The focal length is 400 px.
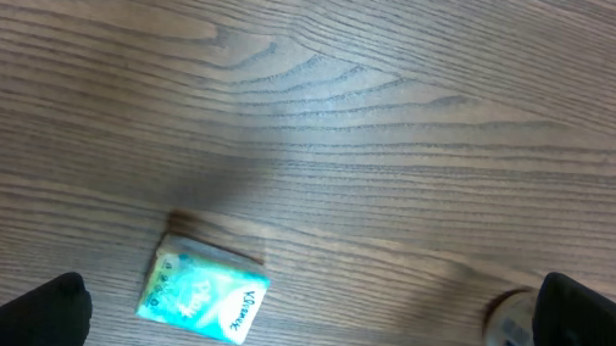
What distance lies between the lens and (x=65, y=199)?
9.76 inches

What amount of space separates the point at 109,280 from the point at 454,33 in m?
0.30

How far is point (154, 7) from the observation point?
23.9 cm

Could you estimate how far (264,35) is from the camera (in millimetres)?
257

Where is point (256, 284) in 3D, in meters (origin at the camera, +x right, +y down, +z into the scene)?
(-0.034, 0.072, 0.258)

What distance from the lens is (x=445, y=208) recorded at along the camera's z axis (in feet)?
1.02

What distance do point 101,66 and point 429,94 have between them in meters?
0.22

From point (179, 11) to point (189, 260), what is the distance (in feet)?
0.51

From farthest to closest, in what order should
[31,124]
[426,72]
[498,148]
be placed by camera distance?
[498,148] > [426,72] > [31,124]

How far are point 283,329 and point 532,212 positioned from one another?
8.61 inches

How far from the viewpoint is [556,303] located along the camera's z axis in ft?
0.29

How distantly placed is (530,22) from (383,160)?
0.15 metres

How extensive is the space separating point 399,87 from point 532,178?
0.14 metres

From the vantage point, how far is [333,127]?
10.97 inches

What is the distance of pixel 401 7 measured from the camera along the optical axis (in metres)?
0.27

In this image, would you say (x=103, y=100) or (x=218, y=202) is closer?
(x=103, y=100)

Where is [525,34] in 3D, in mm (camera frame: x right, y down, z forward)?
(162, -103, 298)

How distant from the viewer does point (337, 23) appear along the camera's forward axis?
10.45 inches

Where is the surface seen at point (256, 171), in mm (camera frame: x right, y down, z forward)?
(-36, -1, 272)

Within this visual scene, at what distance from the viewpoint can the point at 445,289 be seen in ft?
1.06

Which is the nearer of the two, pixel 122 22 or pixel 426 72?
pixel 122 22

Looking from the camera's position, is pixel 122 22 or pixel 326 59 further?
pixel 326 59

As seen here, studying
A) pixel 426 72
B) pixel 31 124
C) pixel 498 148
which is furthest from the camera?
pixel 498 148
